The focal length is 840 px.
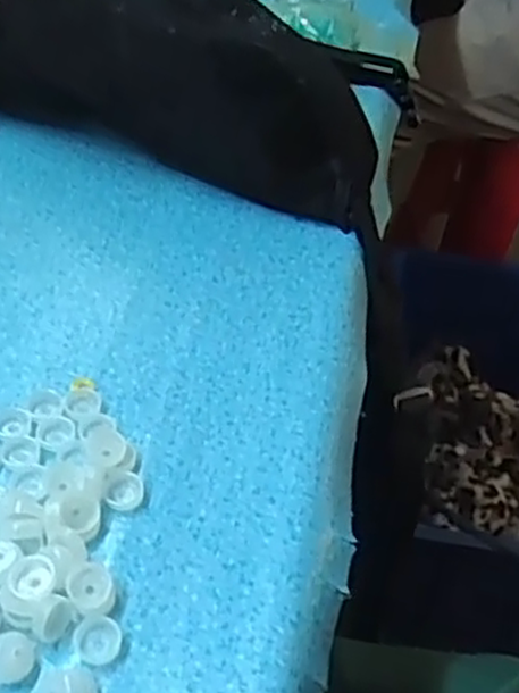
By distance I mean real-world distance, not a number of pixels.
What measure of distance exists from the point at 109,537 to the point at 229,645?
0.064 metres

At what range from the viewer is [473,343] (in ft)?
4.331

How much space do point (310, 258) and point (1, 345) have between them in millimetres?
174

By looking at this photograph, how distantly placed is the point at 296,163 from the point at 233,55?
0.069 m

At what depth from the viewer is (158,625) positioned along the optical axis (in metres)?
0.305

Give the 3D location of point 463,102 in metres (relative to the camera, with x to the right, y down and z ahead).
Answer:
(0.246, -0.294, 1.025)

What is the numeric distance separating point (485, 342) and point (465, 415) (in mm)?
210

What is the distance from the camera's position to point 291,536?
0.336 meters

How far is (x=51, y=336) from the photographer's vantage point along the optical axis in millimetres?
408

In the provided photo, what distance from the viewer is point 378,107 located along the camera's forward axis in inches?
23.96

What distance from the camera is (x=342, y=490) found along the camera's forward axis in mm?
367

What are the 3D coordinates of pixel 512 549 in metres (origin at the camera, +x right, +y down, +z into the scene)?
(0.263, 0.211, 0.887)

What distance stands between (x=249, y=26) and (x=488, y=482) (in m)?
0.783

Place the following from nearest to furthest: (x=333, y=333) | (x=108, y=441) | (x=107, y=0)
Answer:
(x=108, y=441), (x=333, y=333), (x=107, y=0)

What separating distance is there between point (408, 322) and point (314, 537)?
97.1cm

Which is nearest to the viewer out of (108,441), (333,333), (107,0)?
(108,441)

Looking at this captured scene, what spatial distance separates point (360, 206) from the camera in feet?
1.604

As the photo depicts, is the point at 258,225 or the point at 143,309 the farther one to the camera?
the point at 258,225

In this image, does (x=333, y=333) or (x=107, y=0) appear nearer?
(x=333, y=333)

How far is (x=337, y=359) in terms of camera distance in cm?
41.4

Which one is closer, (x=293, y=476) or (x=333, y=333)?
(x=293, y=476)

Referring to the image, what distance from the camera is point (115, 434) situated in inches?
14.01

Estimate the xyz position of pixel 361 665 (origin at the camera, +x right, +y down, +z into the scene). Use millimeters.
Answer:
(54, 170, 452)
